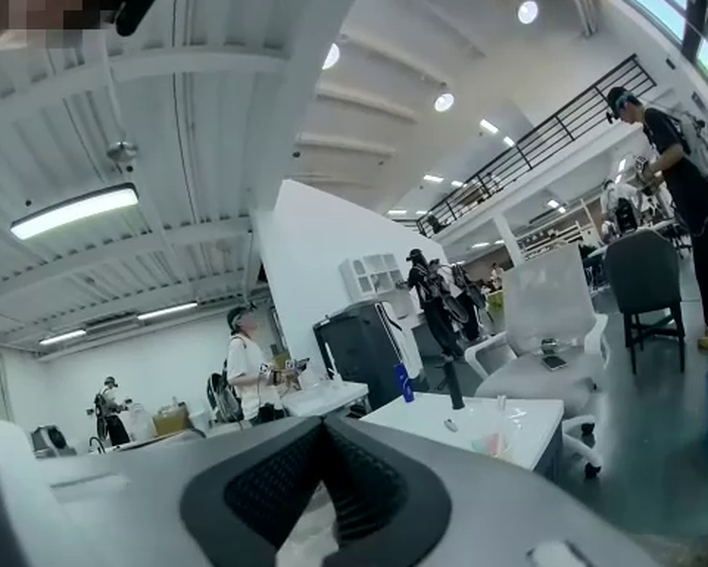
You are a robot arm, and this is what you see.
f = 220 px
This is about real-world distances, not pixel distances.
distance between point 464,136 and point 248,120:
6.24 m
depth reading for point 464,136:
5.42 m
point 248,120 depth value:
1.40 m
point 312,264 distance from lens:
3.14 m
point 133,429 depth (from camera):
2.41 m
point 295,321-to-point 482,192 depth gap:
3.56 m
